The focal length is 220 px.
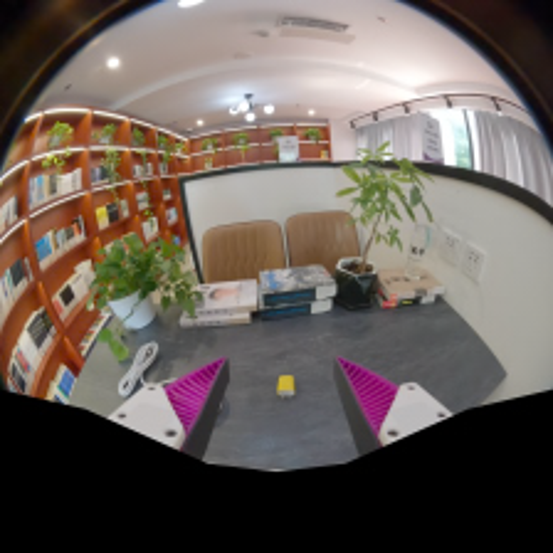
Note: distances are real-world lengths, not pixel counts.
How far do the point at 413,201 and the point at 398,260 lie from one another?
56.7cm

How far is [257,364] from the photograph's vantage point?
462 mm

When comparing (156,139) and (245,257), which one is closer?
(245,257)

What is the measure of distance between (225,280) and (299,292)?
609 millimetres

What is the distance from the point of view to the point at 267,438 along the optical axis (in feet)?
0.97

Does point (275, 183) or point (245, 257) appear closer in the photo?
point (245, 257)

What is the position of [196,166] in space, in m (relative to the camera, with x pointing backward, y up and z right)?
(-4.216, 2.483, -1.836)

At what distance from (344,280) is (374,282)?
8.7 cm

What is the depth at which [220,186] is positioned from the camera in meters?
1.45

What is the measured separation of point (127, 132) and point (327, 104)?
10.415 ft

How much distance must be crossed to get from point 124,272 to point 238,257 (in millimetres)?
644

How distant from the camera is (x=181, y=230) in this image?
3.85m

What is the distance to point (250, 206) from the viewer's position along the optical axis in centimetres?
152.8

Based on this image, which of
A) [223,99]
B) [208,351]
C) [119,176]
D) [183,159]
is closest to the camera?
[208,351]

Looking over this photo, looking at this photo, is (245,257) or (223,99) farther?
(223,99)

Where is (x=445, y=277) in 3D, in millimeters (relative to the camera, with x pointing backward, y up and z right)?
(-555, -6, 563)

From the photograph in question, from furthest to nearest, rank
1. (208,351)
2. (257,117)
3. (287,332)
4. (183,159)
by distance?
(183,159) > (257,117) > (287,332) > (208,351)

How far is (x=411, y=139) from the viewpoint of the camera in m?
2.28

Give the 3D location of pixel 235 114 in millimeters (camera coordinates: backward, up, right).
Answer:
(-3172, 3040, -780)

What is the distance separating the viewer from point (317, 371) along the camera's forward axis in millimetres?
428

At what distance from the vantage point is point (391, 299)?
56.7 centimetres

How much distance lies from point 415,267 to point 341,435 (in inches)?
22.00

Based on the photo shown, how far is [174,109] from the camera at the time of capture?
84.23 inches
